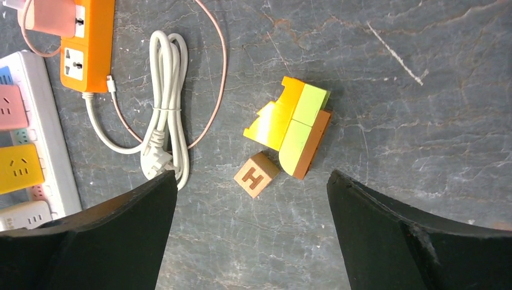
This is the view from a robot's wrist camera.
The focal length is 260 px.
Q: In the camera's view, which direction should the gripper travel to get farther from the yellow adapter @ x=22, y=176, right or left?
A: right
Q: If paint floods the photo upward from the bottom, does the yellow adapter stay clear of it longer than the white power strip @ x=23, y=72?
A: no
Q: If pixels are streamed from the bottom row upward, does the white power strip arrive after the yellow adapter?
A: yes
